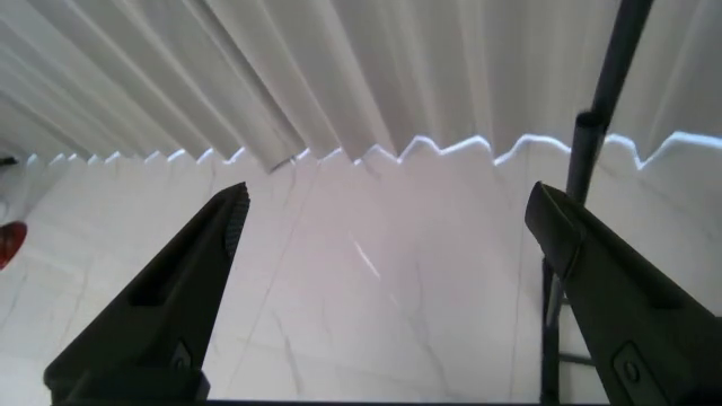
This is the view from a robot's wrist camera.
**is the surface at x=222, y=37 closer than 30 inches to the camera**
no

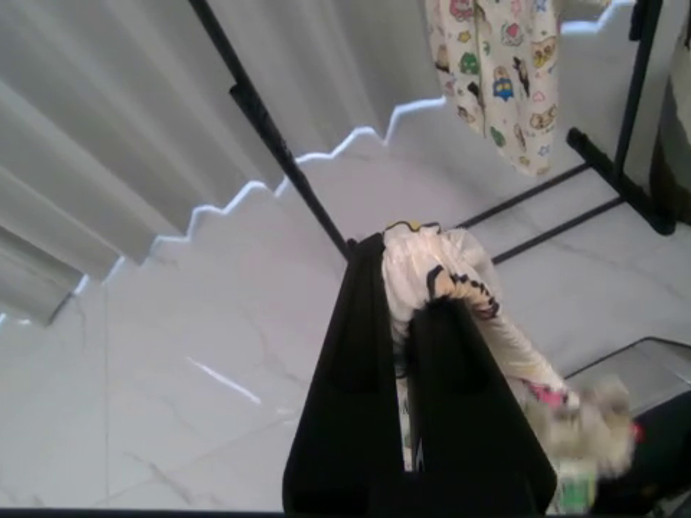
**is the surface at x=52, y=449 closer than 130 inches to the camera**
yes

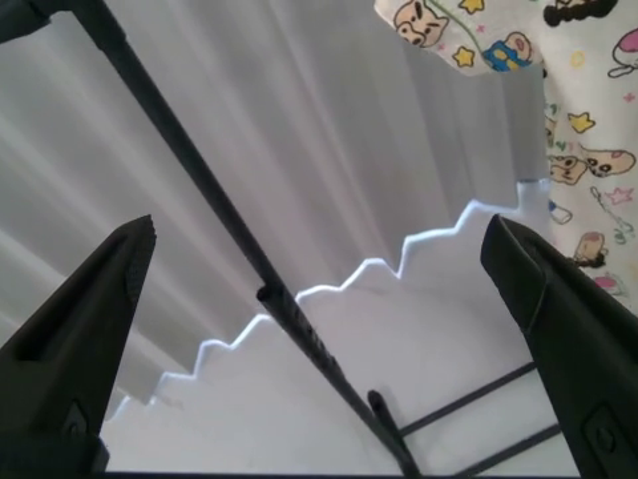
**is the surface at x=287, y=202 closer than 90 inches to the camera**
yes

